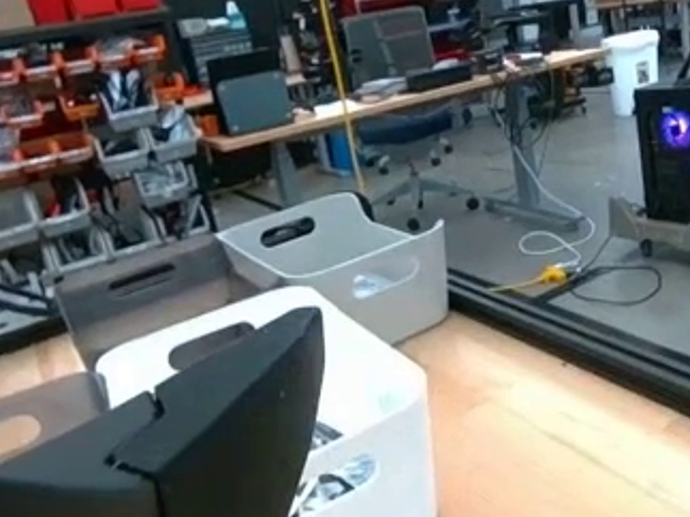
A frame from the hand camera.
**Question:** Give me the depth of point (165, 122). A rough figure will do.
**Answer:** approx. 2.3 m

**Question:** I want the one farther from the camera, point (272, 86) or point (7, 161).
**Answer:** point (272, 86)

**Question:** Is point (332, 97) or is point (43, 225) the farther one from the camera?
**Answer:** point (332, 97)

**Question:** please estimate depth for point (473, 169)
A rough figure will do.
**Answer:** approx. 3.7 m

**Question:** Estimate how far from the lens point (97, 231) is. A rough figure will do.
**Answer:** approx. 2.2 m

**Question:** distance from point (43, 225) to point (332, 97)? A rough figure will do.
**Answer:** approx. 1.2 m

